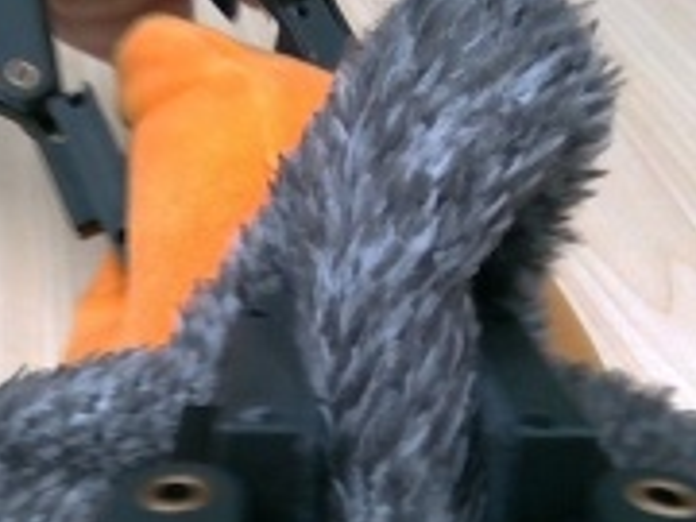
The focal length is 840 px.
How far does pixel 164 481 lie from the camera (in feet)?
0.22

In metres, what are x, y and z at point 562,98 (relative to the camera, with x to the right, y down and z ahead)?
(0.022, -0.017, 0.091)

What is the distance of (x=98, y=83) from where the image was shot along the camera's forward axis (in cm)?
35.6

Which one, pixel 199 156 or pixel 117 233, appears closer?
pixel 199 156

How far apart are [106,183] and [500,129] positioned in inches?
3.34

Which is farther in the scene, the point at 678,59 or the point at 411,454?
the point at 678,59

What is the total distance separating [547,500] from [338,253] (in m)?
0.03

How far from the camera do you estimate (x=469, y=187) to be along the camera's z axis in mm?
84

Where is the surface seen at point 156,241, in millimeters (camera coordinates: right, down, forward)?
(-28, -3, 123)

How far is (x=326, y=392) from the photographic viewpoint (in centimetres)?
7.9

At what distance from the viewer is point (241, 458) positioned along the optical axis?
7.1cm

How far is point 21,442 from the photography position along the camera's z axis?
8.7cm

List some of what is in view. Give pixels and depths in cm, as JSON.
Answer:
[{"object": "plush", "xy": [191, 164], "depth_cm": 12.6}, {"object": "cloth", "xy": [415, 338], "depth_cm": 7.9}]

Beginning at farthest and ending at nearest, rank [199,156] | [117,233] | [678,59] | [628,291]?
[678,59] > [628,291] > [117,233] > [199,156]

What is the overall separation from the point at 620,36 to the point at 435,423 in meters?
0.33

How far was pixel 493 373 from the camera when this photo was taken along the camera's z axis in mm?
82

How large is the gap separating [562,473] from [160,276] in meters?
0.07

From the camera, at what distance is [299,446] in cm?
7.1
